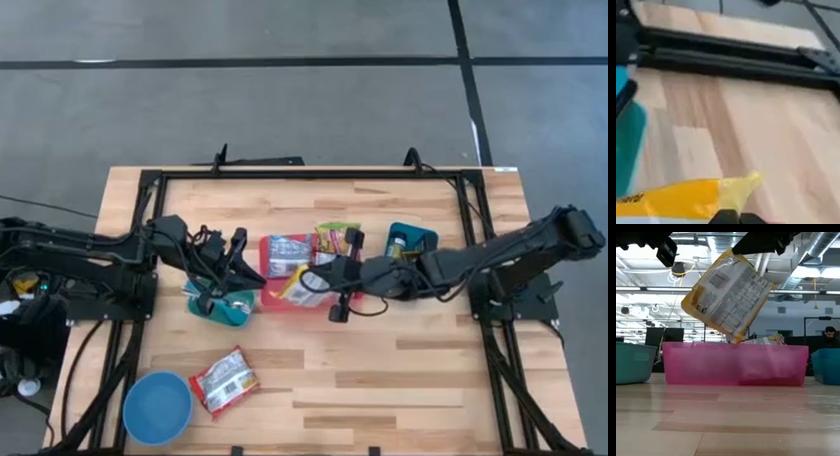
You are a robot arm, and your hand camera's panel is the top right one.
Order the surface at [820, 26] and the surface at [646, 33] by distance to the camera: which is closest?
surface at [646, 33]

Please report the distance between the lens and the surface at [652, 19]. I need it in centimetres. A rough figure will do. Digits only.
68

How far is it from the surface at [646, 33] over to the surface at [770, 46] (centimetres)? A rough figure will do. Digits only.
20

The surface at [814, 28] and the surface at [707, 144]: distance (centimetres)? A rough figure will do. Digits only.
291

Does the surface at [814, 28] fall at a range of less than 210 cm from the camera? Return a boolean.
false

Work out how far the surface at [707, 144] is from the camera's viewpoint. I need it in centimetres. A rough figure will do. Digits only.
50

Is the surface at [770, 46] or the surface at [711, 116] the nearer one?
surface at [711, 116]

